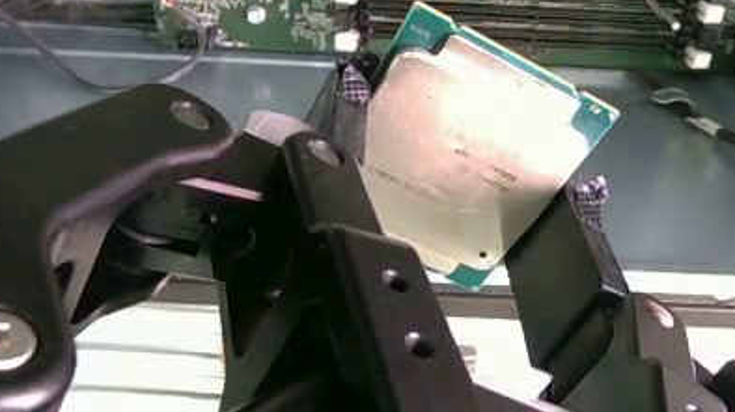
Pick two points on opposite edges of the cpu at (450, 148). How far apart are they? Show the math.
Real size ≈ 4.3 cm
Edges: (368, 102), (549, 203)
Apparent size = √((549 − 368)² + (203 − 102)²) = 207 px
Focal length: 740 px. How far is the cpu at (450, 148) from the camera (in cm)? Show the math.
Depth = focal length × real size ÷ apparent size = 740 × 4.3 ÷ 207 = 15.4 cm
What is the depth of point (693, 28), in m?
0.30
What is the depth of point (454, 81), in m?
0.14
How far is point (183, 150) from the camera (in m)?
0.10
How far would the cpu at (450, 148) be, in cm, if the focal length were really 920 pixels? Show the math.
Depth = focal length × real size ÷ apparent size = 920 × 4.3 ÷ 207 = 19.1 cm
